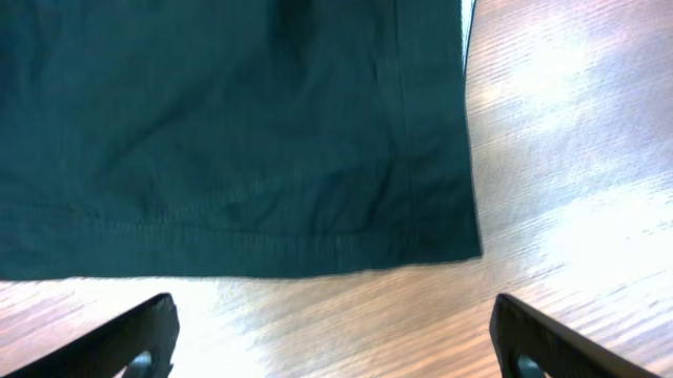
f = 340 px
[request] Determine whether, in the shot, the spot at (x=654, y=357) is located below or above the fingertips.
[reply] The spot at (x=654, y=357) appears below the fingertips in the shot.
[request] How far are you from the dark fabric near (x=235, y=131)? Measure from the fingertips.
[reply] I'd put it at 150 mm.
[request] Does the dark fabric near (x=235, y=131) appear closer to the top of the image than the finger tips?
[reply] Yes.
